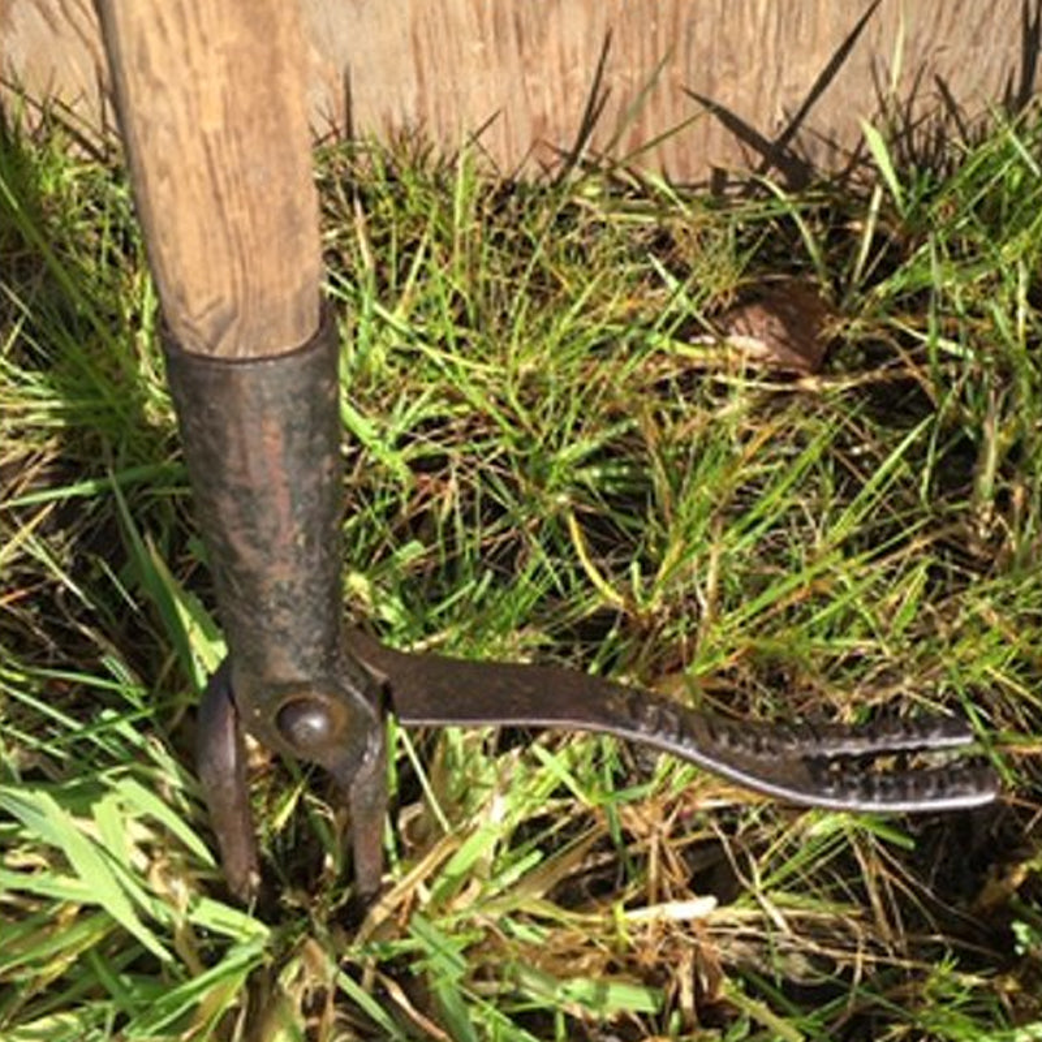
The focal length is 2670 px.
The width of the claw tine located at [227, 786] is 1 cm.
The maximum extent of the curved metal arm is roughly 14 cm.
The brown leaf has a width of 3 cm.
